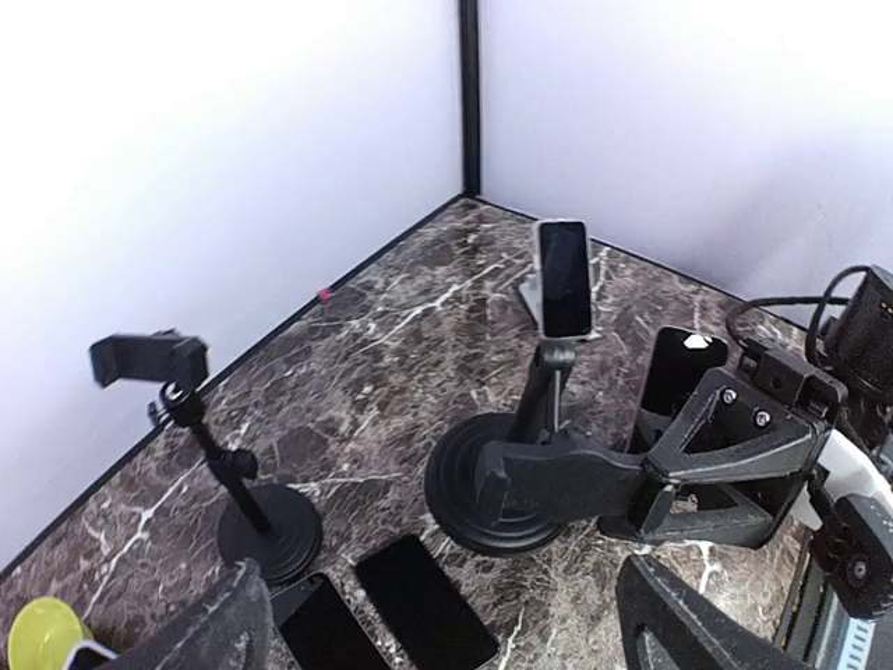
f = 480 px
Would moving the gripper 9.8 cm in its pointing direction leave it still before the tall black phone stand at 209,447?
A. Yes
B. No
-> A
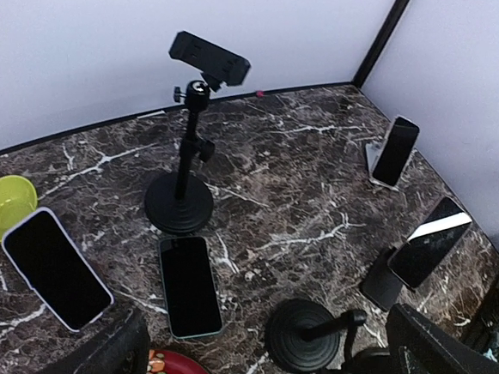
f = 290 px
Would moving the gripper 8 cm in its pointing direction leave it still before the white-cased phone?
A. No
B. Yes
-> B
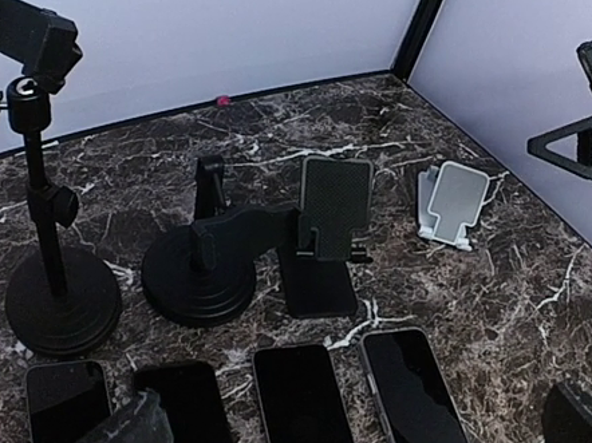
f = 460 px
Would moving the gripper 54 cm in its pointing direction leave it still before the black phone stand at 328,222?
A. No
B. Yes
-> A
